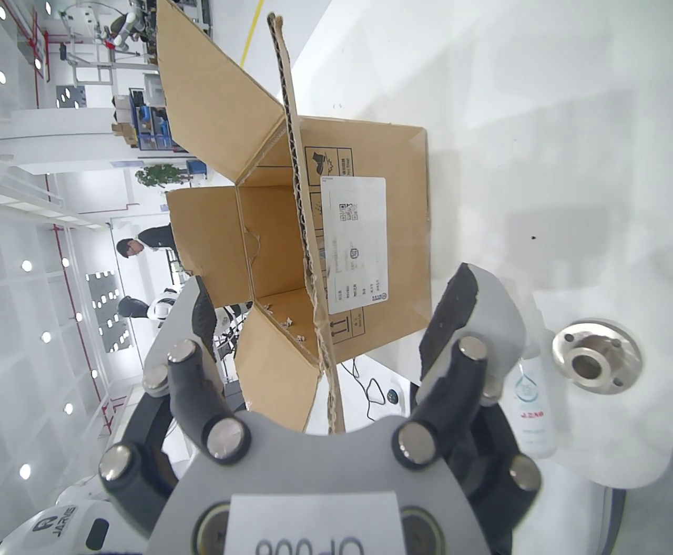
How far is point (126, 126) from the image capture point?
4.62 metres

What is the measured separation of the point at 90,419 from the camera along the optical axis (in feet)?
19.61

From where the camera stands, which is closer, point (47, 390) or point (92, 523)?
point (92, 523)

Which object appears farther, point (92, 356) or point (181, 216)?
point (92, 356)

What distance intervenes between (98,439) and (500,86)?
9173 mm

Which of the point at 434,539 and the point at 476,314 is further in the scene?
the point at 476,314

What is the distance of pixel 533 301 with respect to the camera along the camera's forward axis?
208mm

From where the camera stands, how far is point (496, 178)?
0.713 feet

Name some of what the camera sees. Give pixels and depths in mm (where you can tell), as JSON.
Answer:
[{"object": "small white bottle", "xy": [531, 410], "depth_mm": 195}, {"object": "metal flange", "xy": [597, 363]}]

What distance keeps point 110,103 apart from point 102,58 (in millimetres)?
929

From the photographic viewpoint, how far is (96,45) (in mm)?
3869

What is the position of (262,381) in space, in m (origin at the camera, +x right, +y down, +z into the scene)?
(-0.079, 0.142, 0.321)

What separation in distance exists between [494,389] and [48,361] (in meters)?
8.17

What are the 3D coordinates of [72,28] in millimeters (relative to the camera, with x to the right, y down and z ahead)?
(-4446, -4337, 3864)

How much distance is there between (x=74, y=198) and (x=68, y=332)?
10.816 feet

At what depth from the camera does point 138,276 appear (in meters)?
6.57

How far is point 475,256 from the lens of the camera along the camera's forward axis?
0.821ft

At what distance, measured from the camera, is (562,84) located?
158 millimetres
